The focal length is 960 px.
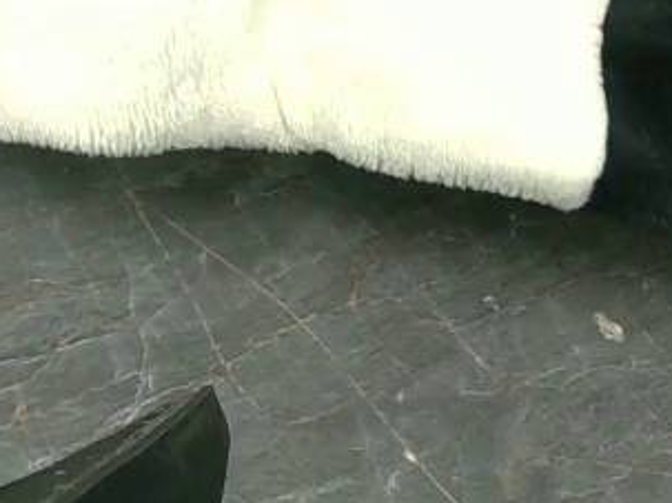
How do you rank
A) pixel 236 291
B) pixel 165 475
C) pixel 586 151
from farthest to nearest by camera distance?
pixel 236 291
pixel 586 151
pixel 165 475

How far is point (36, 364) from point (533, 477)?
121 millimetres

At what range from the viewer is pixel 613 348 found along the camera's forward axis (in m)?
0.26

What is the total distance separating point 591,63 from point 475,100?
0.088 feet

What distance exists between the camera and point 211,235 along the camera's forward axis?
266 millimetres

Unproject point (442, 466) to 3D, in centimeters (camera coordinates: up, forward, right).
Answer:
(-5.2, 23.0, 2.6)

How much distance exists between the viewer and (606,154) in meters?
0.20

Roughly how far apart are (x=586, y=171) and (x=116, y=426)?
0.399 ft

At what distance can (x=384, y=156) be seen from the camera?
212 millimetres

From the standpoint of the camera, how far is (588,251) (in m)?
0.28

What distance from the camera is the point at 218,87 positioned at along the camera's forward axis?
0.21 m

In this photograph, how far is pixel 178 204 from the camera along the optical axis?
271mm

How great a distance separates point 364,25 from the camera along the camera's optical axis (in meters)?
0.20

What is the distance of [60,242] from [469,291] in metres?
0.11

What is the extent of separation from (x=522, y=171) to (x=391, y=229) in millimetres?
73

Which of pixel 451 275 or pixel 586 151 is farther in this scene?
pixel 451 275

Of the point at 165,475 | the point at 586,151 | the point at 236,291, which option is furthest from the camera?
the point at 236,291

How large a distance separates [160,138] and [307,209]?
0.235ft

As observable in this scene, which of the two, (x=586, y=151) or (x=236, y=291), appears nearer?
(x=586, y=151)

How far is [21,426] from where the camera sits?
0.748 feet

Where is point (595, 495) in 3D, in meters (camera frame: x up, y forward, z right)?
(-0.061, 0.229, 0.064)

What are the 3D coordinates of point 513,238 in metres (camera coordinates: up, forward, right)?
(0.004, 0.277, 0.052)
